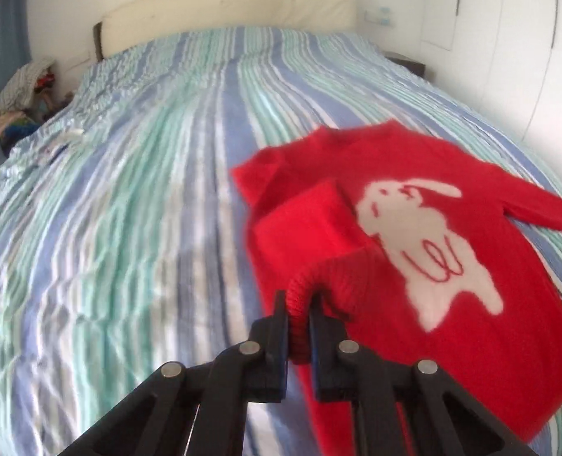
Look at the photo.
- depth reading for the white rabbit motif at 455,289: 0.197 metres.
